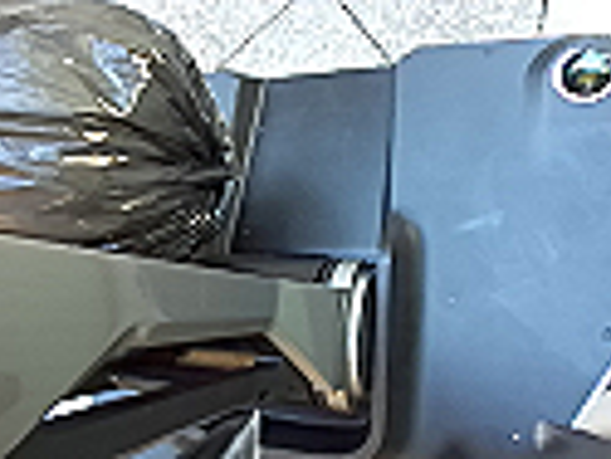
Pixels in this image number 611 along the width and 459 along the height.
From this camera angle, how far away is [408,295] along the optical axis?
15.73 inches

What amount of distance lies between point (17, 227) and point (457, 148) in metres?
0.36

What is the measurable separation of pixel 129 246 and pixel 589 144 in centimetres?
38.6

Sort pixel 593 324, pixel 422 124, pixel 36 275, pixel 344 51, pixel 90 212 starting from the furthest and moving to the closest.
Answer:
pixel 344 51
pixel 422 124
pixel 593 324
pixel 90 212
pixel 36 275

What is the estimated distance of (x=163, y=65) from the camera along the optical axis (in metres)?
0.30

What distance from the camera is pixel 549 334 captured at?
35.7 cm

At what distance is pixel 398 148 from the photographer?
0.45 meters

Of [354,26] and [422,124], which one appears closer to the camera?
[422,124]

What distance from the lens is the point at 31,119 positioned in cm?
26.2

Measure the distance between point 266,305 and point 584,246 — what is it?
28.4cm

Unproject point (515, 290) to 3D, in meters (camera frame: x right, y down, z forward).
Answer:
(0.184, 0.054, 0.374)

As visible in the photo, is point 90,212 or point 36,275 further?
point 90,212

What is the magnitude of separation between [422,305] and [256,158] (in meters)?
0.31

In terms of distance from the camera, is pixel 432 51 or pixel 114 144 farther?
pixel 432 51

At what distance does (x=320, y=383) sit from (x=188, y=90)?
0.747ft

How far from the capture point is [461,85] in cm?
43.9

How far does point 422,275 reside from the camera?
1.317 feet

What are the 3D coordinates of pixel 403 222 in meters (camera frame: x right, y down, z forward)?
(0.095, -0.007, 0.423)

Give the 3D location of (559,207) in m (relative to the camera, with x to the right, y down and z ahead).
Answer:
(0.225, -0.020, 0.377)

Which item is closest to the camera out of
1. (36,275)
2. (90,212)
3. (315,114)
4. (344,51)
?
(36,275)

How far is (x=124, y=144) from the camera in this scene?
0.28 m

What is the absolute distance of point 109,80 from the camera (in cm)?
28.2

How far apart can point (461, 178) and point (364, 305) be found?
162 mm
